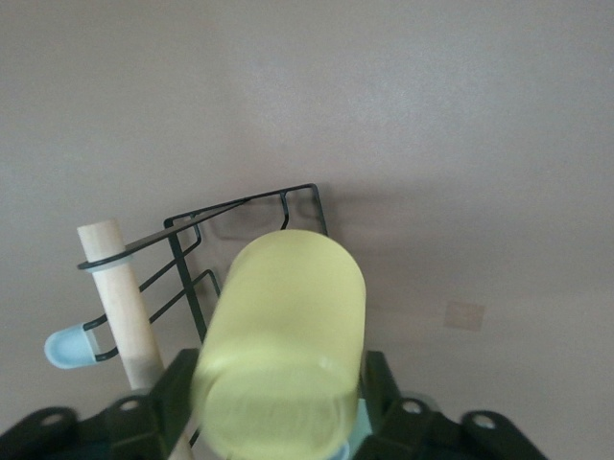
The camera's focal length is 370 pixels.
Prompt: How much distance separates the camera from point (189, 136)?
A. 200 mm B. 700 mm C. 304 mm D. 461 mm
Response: C.

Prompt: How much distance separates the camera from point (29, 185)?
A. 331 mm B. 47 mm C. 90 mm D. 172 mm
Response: A.

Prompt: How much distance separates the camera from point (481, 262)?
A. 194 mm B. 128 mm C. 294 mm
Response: C.

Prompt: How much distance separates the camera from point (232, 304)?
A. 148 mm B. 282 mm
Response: A.

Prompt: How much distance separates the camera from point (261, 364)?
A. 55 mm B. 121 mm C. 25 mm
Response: B.

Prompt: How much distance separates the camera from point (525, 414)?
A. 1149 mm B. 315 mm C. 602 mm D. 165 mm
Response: B.

